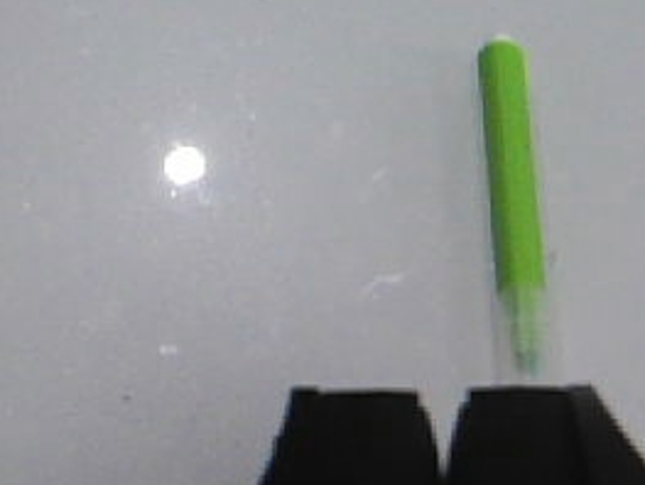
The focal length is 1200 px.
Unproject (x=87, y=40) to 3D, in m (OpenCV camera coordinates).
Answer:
(-0.084, -0.073, 0.439)

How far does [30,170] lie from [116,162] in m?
0.029

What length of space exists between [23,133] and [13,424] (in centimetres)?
10.4

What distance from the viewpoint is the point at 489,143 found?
399 mm

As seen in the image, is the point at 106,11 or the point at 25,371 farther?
the point at 106,11

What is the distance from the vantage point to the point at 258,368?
374 mm

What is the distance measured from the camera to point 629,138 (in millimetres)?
397

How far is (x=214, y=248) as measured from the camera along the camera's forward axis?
0.395 meters

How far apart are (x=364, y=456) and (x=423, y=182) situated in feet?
0.971

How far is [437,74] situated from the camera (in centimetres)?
41.7

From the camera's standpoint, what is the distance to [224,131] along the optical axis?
0.415 meters

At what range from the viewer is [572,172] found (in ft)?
1.288

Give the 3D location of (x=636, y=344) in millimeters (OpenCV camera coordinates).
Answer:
(95, 31, 363)

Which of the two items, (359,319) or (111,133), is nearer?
(359,319)

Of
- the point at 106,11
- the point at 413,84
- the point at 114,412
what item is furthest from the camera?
the point at 106,11

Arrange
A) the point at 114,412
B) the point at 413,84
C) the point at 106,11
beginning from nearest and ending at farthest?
the point at 114,412 < the point at 413,84 < the point at 106,11

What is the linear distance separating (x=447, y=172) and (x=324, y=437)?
294mm

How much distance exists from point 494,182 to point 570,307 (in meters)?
0.049

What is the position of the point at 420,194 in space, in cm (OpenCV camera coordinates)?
(3.2, -1.6, 39.5)

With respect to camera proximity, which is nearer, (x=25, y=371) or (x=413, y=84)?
(x=25, y=371)

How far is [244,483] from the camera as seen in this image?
0.358 metres

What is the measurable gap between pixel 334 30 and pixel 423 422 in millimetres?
331

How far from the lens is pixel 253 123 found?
0.416 metres
